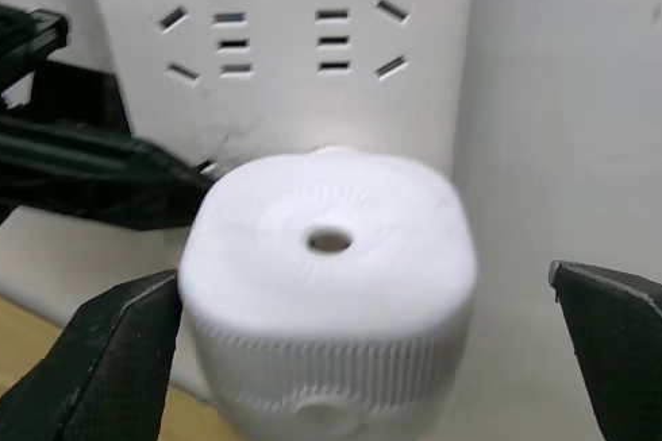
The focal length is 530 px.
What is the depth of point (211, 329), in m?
0.088
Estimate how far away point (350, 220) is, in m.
0.104
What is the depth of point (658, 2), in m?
0.141
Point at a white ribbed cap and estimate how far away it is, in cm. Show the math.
Pixel: (327, 273)
Endpoints: (185, 304), (469, 304)
Size in pixels = 469 - 185 = 284 px
Actual size ≈ 4.9 cm
Depth = focal length * actual size / size in pixels = 530 * 4.9 / 284 = 9.1 cm
